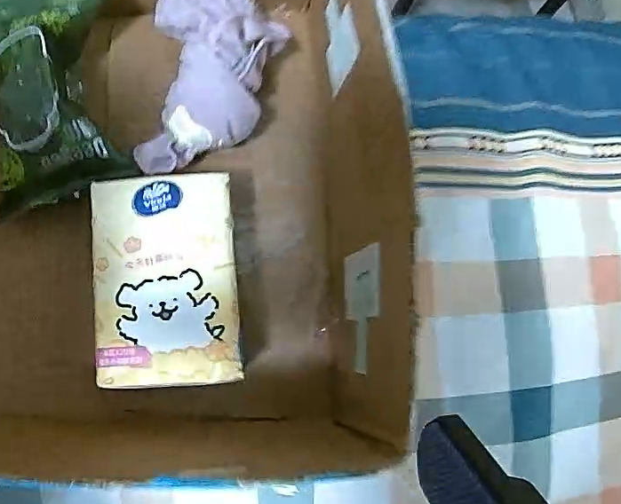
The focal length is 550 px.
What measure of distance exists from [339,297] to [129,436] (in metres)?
0.116

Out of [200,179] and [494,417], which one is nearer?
[200,179]

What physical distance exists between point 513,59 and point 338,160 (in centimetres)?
16.7

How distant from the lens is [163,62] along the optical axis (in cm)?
28.7

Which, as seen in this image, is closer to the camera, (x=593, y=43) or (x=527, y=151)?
(x=527, y=151)

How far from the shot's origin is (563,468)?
0.934 feet

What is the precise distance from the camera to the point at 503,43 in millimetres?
340

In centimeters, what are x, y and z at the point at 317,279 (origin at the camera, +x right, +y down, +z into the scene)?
(0.4, 1.4, 27.9)

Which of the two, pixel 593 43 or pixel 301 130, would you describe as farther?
pixel 593 43

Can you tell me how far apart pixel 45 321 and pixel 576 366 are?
300mm

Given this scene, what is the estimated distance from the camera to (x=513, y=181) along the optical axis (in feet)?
1.029

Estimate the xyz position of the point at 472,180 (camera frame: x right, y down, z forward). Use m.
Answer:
(0.095, -0.041, 0.309)

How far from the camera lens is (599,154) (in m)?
0.330

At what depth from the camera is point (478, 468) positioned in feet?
0.296

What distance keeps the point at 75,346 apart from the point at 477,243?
223mm

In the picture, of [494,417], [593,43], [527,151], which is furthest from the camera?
[593,43]

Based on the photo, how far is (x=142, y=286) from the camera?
0.217 meters

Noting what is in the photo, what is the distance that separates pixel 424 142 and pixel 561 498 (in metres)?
0.225

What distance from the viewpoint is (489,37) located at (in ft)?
1.119

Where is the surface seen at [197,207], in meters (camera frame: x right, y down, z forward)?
(-0.048, -0.019, 0.229)

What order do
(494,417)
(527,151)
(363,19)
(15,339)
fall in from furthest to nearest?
1. (527,151)
2. (494,417)
3. (15,339)
4. (363,19)

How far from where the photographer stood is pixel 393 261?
0.197 metres

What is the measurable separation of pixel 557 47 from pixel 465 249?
0.178 metres
